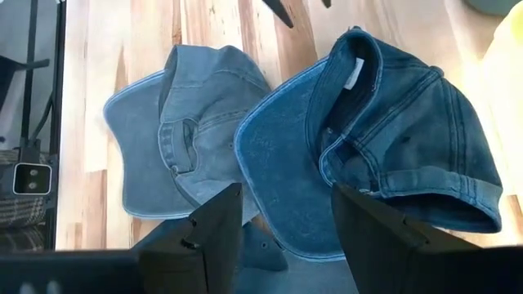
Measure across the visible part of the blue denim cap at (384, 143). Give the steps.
Real size ≈ 21.2 cm
Edge pixels: (252, 190), (475, 112)
Size in the image = √((475 − 252)² + (190 − 112)²) = 236 px
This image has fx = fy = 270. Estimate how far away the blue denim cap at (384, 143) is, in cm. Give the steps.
Depth = focal length × real size / size in the image = 270 × 21.2 / 236 = 24.3 cm
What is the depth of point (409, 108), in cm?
25.0
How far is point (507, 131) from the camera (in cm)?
23.9
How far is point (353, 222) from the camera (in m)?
0.09
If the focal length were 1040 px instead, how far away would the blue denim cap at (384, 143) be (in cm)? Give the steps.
Depth = focal length × real size / size in the image = 1040 × 21.2 / 236 = 93.4 cm
